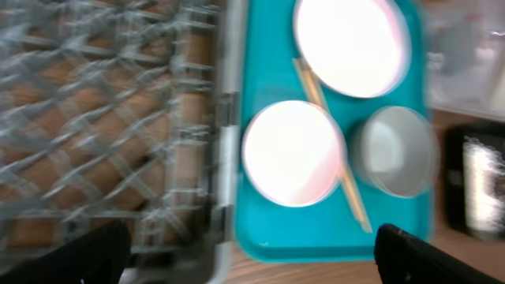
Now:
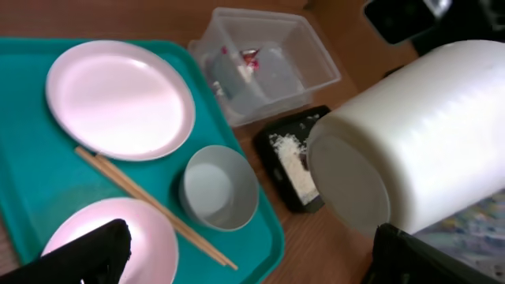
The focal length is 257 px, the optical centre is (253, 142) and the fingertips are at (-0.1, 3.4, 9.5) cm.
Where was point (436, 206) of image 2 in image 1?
out of view
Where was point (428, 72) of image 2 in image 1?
out of view
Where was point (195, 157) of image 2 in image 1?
[384, 112]
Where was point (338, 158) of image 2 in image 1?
out of view
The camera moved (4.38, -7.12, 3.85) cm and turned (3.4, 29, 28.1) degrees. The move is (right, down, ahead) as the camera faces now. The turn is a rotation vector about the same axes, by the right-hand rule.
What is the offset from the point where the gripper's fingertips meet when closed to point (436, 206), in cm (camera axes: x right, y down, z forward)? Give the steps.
Same point in image 1: out of view, so can't triangulate
Depth by eye ≈ 10.1 cm
Right of the camera = (x − centre x) × depth / focal length = (436 − 253) × 10.1 / 257 = 7.2 cm
Down from the camera = (y − centre y) × depth / focal length = (206 − 142) × 10.1 / 257 = 2.5 cm
From the fingertips = (right, down, depth) − fingertips = (7.2, 2.5, 10.1) − (-0.1, 3.4, 9.5) = (7.3, -0.9, 0.6) cm
Between the fingers? no
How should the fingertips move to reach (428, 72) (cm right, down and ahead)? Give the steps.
Same point in image 1: out of view, so can't triangulate
Depth by eye ≈ 11.4 cm
Right of the camera = (x − centre x) × depth / focal length = (428 − 253) × 11.4 / 257 = 7.8 cm
Down from the camera = (y − centre y) × depth / focal length = (72 − 142) × 11.4 / 257 = -3.1 cm
From the fingertips = (right, down, depth) − fingertips = (7.8, -3.1, 11.4) − (-0.1, 3.4, 9.5) = (7.9, -6.5, 1.9) cm
Between the fingers? no
